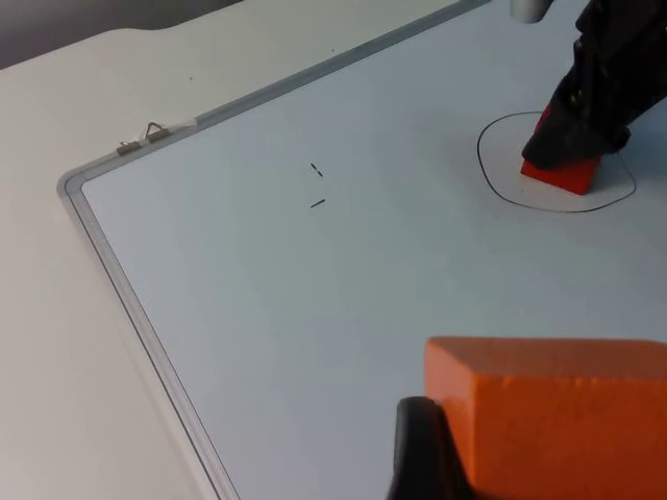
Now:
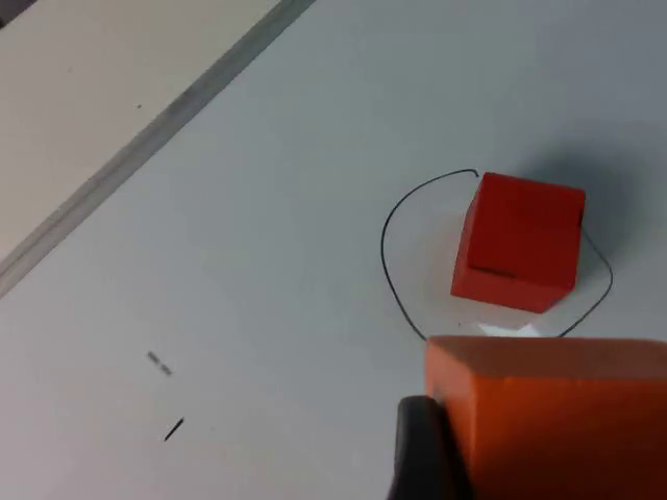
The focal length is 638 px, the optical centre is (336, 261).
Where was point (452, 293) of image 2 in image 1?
[521, 172]
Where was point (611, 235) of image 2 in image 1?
[642, 164]
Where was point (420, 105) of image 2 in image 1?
[521, 73]
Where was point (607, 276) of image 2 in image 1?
[634, 184]
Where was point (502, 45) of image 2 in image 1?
hidden
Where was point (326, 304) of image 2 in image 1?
[430, 164]
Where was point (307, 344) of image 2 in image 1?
[412, 182]
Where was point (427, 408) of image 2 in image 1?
on the gripper
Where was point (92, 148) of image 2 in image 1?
[295, 63]
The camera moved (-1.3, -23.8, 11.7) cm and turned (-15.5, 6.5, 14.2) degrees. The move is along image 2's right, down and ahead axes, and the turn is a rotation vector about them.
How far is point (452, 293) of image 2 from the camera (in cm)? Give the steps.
In image 1: (521, 172)
Lens distortion: small
With the camera's turn undone = (521, 172) rotated by (15.5, -6.5, -14.2) degrees = (406, -47)
Disparity in y = -47 − 293 = -340 px
Pixels from centre = -47 − 261 = -308 px
Depth = (focal length × move down − pixels from centre × move ahead) / disparity = (638 × (-23.8) − (-308) × 11.7) / (-340) = (-15184.4 − (-3603.6)) / (-340) = -11580.8 / (-340) = 34.1 cm
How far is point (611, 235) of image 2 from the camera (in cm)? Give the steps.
In image 1: (642, 164)
Lens distortion: small
With the camera's turn undone = (642, 164) rotated by (15.5, -6.5, -14.2) degrees = (526, -84)
Disparity in y = -84 − 235 = -319 px
Pixels from centre = -84 − 261 = -345 px
Depth = (focal length × move down − pixels from centre × move ahead) / disparity = (638 × (-23.8) − (-345) × 11.7) / (-319) = (-15184.4 − (-4036.5)) / (-319) = -11147.9 / (-319) = 34.9 cm
